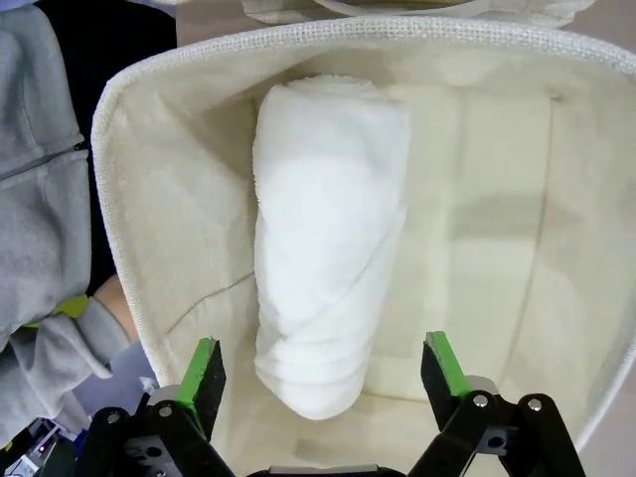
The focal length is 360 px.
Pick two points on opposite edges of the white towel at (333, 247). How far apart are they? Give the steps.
Actual size ≈ 8.1 cm
Edges: (254, 244), (395, 251)
Size in pixels = √((395 − 254)² + (251 − 244)²) = 141 px
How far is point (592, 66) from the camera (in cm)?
7.8
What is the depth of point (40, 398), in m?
0.28
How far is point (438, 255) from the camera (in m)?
0.24
